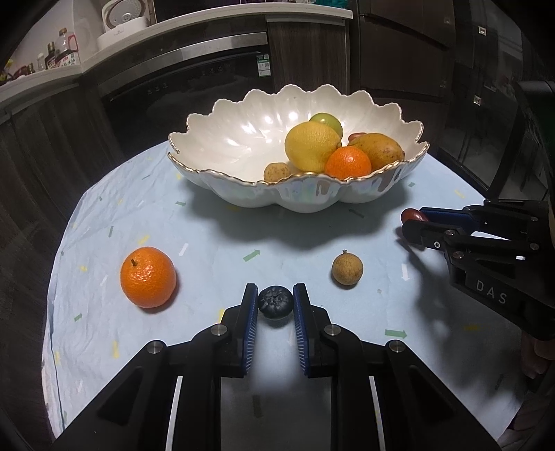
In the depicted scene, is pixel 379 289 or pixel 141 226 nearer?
pixel 379 289

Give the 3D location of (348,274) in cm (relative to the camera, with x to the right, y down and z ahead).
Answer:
(4.8, 2.5, 13.1)

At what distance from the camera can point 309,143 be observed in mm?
183

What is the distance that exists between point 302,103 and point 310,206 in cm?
25.0

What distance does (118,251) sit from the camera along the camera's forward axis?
0.597ft

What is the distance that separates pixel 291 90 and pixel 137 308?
1.211 feet

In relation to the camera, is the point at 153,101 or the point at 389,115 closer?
the point at 389,115

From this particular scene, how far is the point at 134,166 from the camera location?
12.28 inches

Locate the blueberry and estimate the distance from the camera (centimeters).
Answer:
(275, 301), 12.2 centimeters

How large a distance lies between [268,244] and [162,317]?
0.104 metres

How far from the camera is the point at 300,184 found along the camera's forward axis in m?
0.122

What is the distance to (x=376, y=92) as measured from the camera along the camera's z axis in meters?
0.639

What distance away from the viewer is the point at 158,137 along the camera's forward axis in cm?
61.4

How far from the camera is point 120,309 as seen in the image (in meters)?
0.139

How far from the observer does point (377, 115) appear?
24.0 centimetres

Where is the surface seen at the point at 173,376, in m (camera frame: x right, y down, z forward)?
(-0.039, 0.054, 0.062)

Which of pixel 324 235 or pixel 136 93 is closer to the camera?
pixel 324 235

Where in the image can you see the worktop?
(173, 24)

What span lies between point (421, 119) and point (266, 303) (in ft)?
3.879
